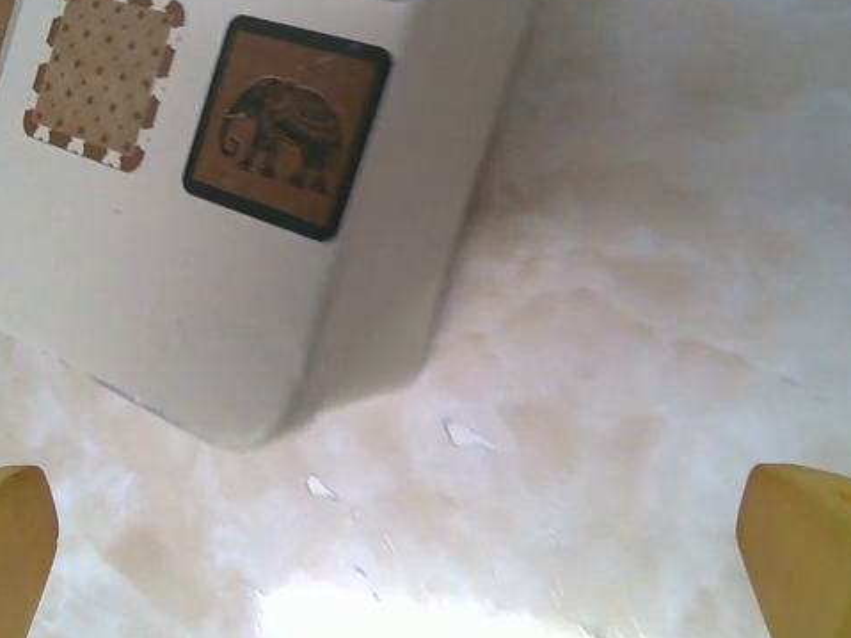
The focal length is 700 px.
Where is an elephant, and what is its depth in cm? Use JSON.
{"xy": [292, 114], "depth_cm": 14.0}
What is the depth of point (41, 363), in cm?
27.1
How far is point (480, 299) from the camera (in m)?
0.209
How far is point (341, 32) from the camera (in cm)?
13.7
